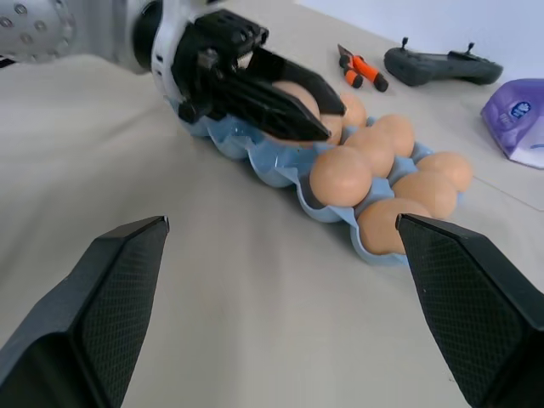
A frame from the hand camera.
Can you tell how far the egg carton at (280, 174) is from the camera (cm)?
Around 23.9 cm.
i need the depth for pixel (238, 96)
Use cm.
Around 20.6 cm.
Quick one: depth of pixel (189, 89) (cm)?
Around 21.7 cm.
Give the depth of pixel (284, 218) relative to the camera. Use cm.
Around 24.8 cm.
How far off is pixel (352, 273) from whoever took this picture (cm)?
Around 22.2 cm.
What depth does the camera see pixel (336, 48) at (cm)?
Around 58.9 cm.
